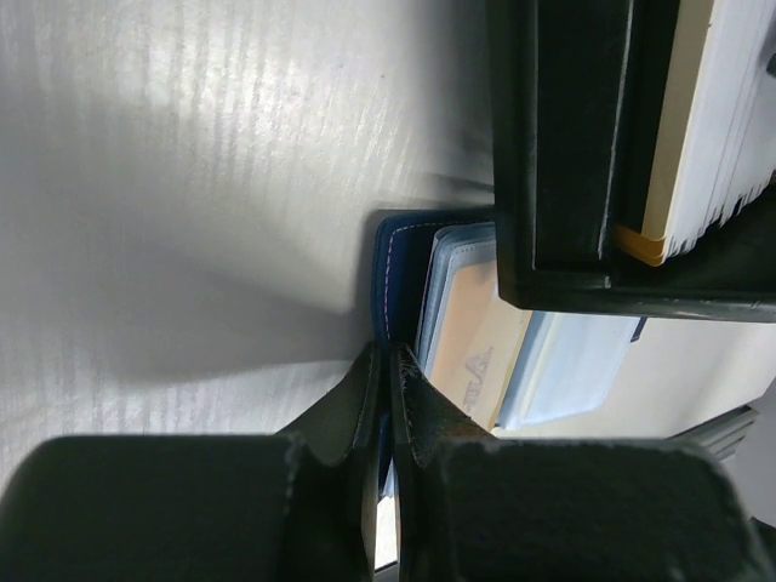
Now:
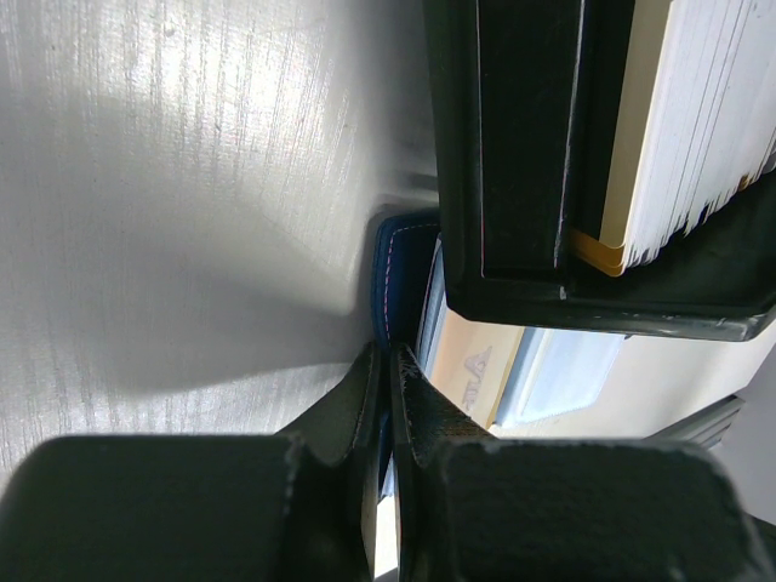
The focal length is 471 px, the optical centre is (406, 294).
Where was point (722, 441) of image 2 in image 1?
[735, 454]
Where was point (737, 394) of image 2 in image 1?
[751, 405]
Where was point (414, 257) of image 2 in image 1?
moved
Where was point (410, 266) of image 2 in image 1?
moved
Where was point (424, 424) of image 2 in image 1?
on the gripper
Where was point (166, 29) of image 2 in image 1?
out of view
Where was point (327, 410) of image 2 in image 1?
on the gripper
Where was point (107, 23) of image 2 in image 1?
out of view
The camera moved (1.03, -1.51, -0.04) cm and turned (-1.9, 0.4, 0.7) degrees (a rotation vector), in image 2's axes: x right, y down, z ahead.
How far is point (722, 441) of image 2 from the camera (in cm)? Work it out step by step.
Same point in image 1: (735, 454)
Lens distortion: small
Without the rotation = (735, 454) rotated by (1.9, -0.4, -0.7) degrees = (729, 432)
Shift in y = 432 − 441 = -9 px, too small to triangulate
Estimated depth ≈ 74.2 cm
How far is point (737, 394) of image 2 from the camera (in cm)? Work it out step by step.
Same point in image 1: (751, 405)
Lens distortion: small
Without the rotation = (751, 405) rotated by (1.9, -0.4, -0.7) degrees = (745, 384)
Shift in y = 384 − 394 = -10 px
Pixels from centre = 384 − 294 = 90 px
Depth = (focal length × move down − pixels from centre × move ahead) ÷ shift = (471 × (-1.51) − 90 × (-0.04)) ÷ (-10) = (-711.21 − (-3.6)) ÷ (-10) = -707.61 ÷ (-10) = 70.8 cm
